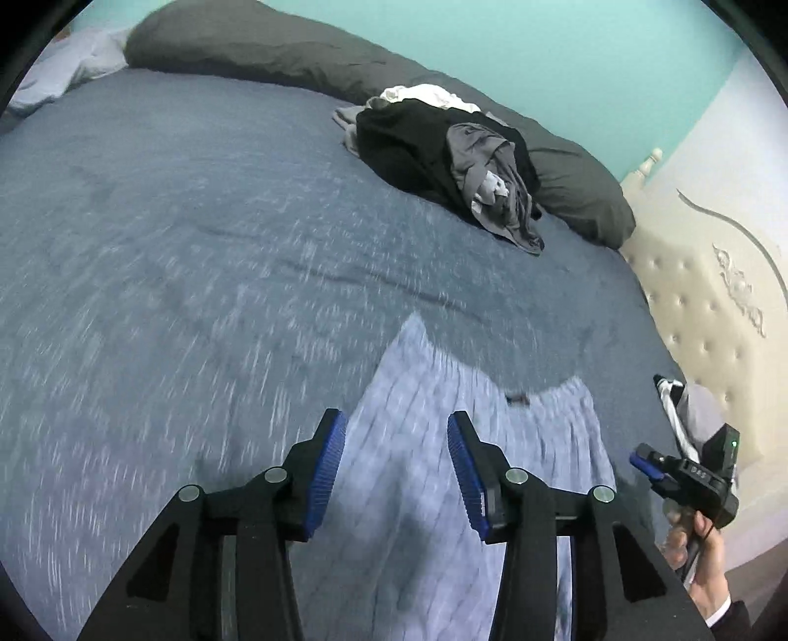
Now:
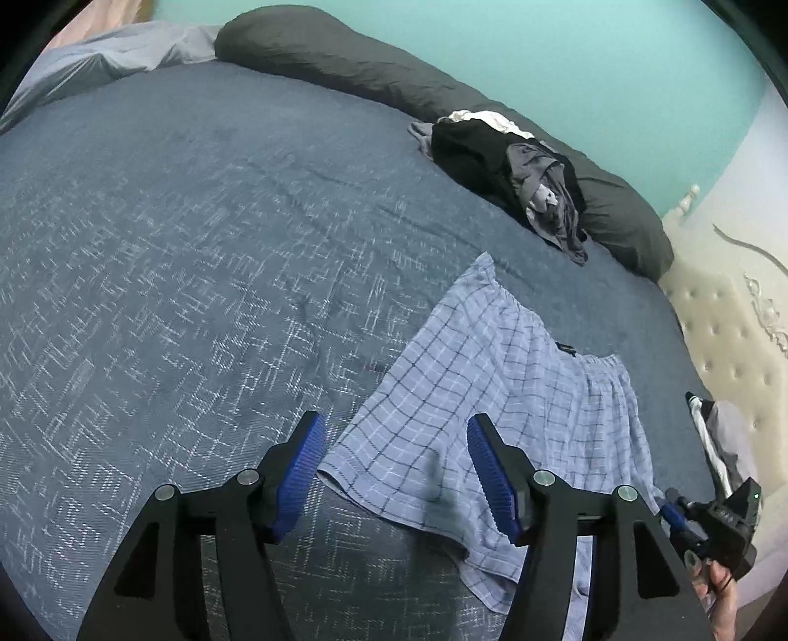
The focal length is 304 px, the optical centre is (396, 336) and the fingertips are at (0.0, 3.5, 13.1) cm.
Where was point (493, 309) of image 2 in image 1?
[425, 391]
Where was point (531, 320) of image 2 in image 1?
[475, 383]
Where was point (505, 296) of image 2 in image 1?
[441, 366]
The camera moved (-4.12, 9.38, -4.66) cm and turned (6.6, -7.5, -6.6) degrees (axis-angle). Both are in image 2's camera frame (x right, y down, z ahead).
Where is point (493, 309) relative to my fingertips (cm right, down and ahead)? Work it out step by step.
Same point in image 1: (425, 391)
Lens distortion: small
Corrected for the turn = (425, 391) rotated by (-6.6, 7.5, 6.6) degrees = (458, 435)
Disparity in y = 435 - 309 = 126 px
Pixels from centre = 435 - 336 = 99 px
Depth = (focal length × move down - pixels from centre × move ahead) / disparity = (304 × 9.38 - 99 × (-4.66)) / 126 = (2851.52 - (-461.34)) / 126 = 3312.86 / 126 = 26.3 cm
Right of the camera ≈ 8.7 cm
Down from the camera ≈ -2.4 cm
Offset = (right, down, depth) - fingertips = (8.7, -2.4, 26.3) - (0.0, 3.5, 13.1) = (8.7, -5.9, 13.2) cm
Between the fingers? no
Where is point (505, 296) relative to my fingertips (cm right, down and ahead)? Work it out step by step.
Same point in image 1: (441, 366)
Lens distortion: small
Corrected for the turn = (441, 366) rotated by (-6.6, 7.5, 6.6) degrees = (478, 411)
Disparity in y = 411 - 296 = 115 px
Pixels from centre = 411 - 336 = 75 px
Depth = (focal length × move down - pixels from centre × move ahead) / disparity = (304 × 9.38 - 75 × (-4.66)) / 115 = (2851.52 - (-349.5)) / 115 = 3201.02 / 115 = 27.8 cm
Right of the camera ≈ 10.5 cm
Down from the camera ≈ -3.8 cm
Offset = (right, down, depth) - fingertips = (10.5, -3.8, 27.8) - (0.0, 3.5, 13.1) = (10.5, -7.3, 14.7) cm
Between the fingers? no
